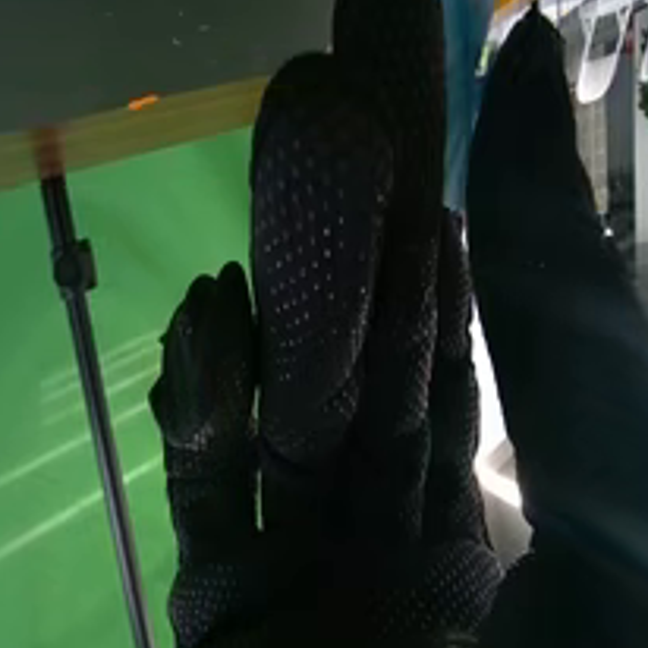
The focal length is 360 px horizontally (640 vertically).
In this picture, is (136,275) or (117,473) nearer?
(117,473)

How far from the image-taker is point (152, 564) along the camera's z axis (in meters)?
1.19

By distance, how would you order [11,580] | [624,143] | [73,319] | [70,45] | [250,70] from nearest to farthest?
[70,45]
[250,70]
[73,319]
[11,580]
[624,143]

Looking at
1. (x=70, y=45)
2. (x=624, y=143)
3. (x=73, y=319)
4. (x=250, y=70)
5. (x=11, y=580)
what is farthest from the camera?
(x=624, y=143)

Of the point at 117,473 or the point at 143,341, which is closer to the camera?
the point at 117,473

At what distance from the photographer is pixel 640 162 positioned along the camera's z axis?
436.2 centimetres

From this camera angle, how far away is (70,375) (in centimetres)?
106.4

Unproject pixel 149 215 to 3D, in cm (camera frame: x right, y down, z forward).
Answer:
(-55.9, -19.5, 113.2)

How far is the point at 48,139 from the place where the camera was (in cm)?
28.2

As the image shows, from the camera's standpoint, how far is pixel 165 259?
1.16 metres

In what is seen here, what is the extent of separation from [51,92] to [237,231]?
105.3cm

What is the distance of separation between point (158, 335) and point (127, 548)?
826 millimetres

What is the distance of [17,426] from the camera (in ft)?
3.32

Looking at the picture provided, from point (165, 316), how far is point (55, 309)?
30.2cm

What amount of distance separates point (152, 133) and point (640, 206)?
5.77 metres

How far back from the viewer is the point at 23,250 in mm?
998

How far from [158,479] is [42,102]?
1.10m

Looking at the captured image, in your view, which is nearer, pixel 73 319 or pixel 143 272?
pixel 73 319

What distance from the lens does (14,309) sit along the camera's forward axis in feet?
3.26

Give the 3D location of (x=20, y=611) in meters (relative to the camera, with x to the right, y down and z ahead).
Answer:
(-0.915, 0.488, 1.047)

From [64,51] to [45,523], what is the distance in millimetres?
1198

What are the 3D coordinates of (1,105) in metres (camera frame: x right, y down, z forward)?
(-0.200, -0.076, 0.218)

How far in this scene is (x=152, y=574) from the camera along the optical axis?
47.06 inches
